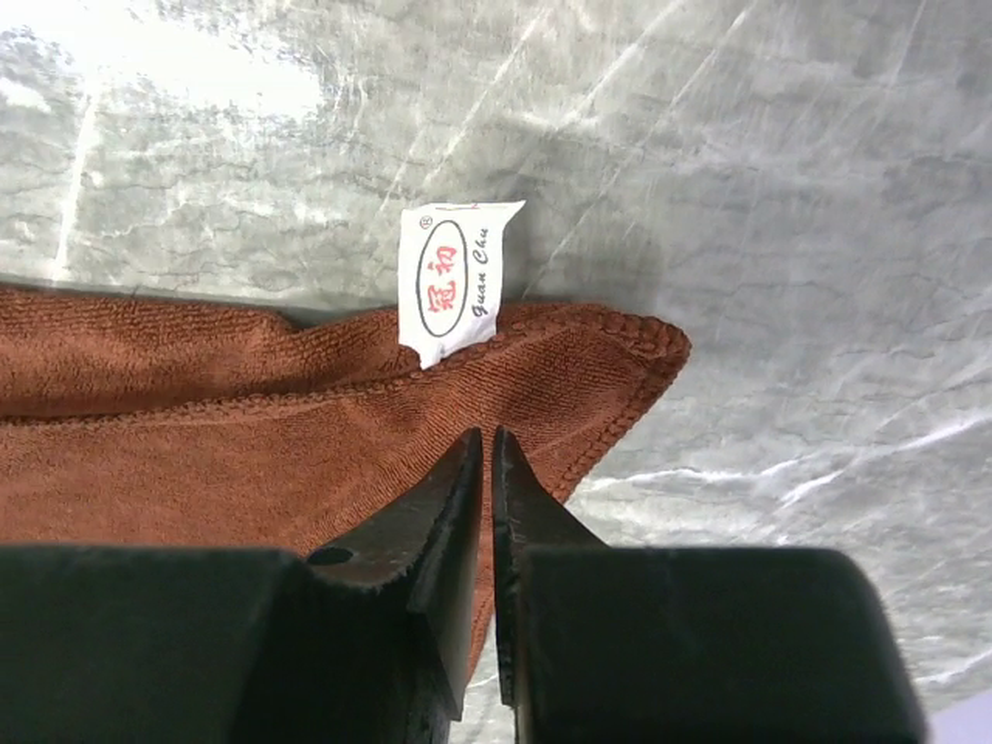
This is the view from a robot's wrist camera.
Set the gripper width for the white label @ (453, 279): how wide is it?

24 millimetres

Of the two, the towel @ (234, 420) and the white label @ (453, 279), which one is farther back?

The towel

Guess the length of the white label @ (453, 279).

34 millimetres

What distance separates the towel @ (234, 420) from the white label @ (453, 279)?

80 millimetres

